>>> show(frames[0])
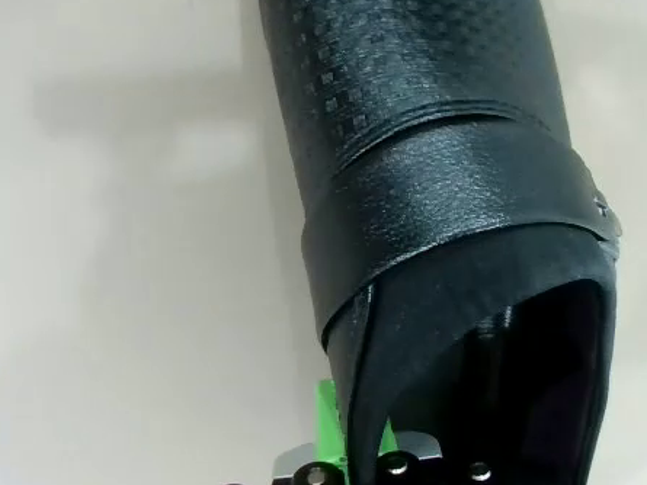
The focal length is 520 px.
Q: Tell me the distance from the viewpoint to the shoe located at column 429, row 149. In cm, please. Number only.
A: 10.1
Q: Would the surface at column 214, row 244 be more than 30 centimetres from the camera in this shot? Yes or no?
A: No.
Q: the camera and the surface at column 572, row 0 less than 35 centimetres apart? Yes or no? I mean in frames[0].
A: Yes.
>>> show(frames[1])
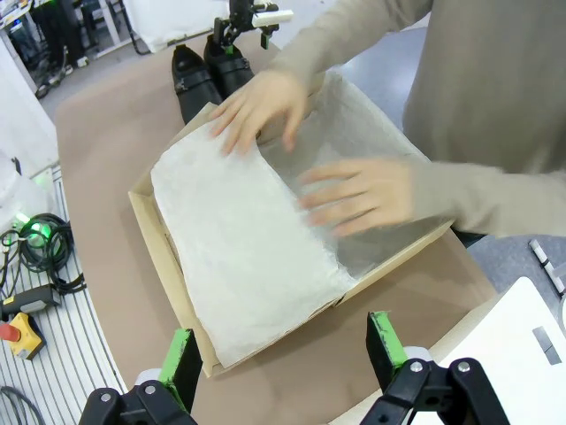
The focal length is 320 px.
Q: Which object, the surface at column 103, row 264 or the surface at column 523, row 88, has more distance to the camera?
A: surface at column 103, row 264
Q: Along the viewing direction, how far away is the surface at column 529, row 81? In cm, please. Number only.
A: 28.9
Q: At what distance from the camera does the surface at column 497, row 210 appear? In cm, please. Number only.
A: 30.5
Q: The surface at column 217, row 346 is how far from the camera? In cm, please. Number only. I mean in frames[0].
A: 19.4
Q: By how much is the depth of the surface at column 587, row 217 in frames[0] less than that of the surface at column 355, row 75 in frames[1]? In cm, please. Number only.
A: 166.7
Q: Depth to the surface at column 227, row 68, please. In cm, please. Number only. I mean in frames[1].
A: 60.1
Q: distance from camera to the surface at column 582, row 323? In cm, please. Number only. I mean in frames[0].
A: 10.9
